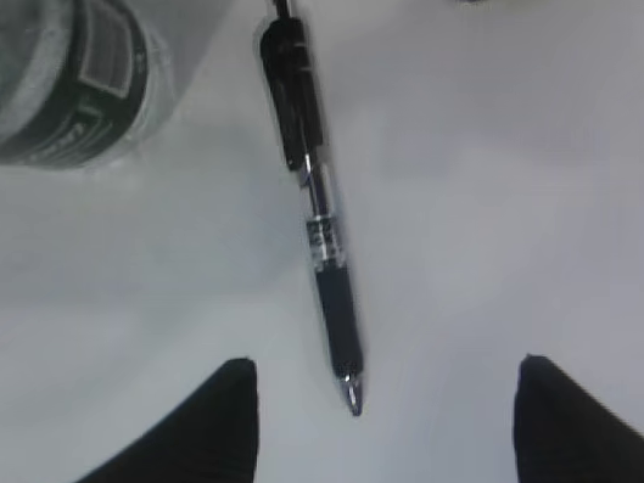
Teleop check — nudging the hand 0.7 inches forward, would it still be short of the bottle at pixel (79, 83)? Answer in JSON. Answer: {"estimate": true}
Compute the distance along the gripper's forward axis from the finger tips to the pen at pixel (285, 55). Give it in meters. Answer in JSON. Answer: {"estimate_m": 0.107}
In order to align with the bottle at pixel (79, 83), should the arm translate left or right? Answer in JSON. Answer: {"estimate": "left"}
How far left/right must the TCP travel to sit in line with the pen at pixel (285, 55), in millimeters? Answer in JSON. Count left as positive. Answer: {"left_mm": 33}
